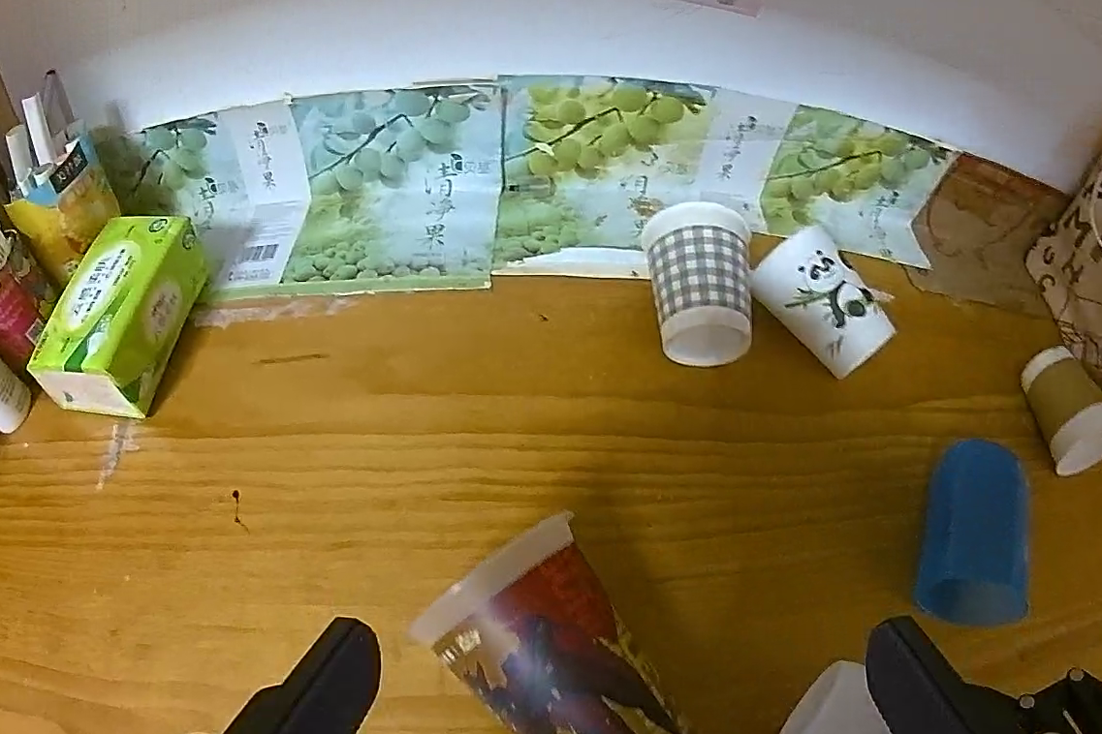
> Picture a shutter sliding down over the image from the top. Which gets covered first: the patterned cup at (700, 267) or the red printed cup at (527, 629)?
the patterned cup
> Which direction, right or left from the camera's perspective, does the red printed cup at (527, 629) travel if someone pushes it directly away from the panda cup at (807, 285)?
left
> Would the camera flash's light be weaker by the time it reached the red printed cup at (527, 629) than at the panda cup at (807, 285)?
no
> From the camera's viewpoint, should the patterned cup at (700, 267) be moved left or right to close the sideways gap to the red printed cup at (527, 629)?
left
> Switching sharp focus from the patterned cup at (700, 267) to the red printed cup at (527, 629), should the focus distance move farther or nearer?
nearer
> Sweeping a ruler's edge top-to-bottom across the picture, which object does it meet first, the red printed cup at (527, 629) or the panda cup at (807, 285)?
the panda cup
